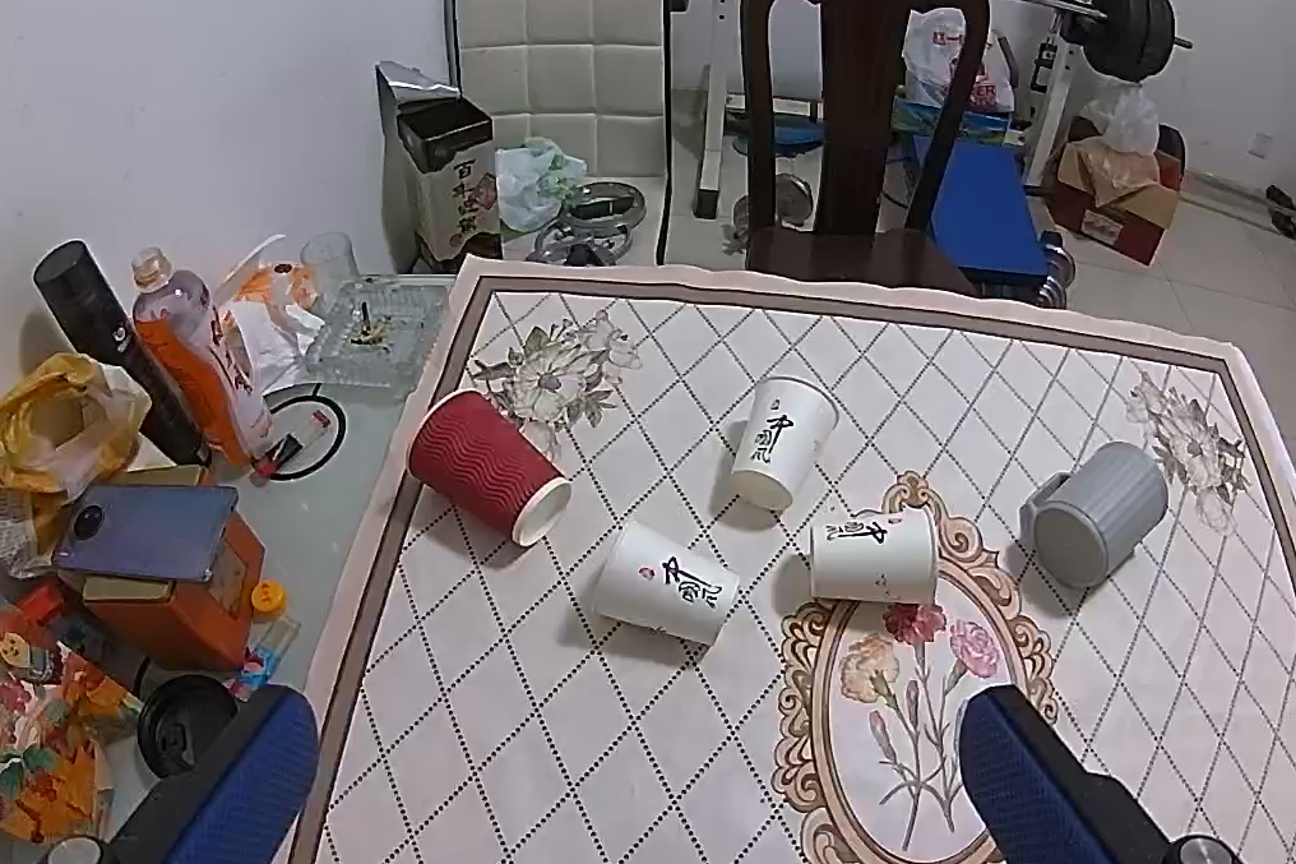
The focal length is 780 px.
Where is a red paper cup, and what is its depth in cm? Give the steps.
Position in the image: (468, 451)
Edge pixels: (426, 417), (558, 516)
Size in the image = √((558 - 426)² + (516 - 417)²) = 165 px
True size ≈ 12.6 cm
Distance from the camera = focal length × true size / size in the image = 780 × 12.6 / 165 = 59.6 cm
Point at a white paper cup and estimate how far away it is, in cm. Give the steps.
Position in the image: (652, 583)
Edge pixels: (604, 559), (725, 620)
Size in the image = √((725 - 604)² + (620 - 559)²) = 136 px
True size ≈ 9.1 cm
Distance from the camera = focal length × true size / size in the image = 780 × 9.1 / 136 = 52.2 cm
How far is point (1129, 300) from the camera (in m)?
1.863
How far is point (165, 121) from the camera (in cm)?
62.5
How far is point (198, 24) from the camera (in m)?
0.632
